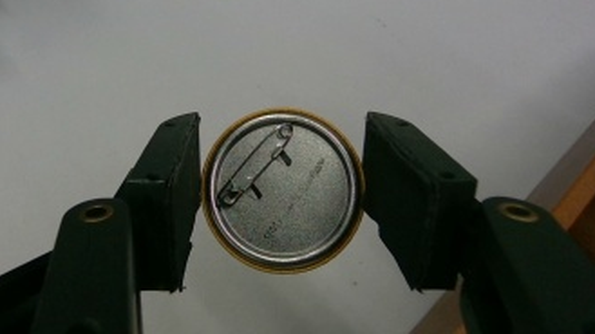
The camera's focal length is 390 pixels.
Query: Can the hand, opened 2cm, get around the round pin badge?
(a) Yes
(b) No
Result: (b) No
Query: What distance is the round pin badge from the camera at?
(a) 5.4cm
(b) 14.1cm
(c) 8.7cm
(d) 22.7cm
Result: (c) 8.7cm
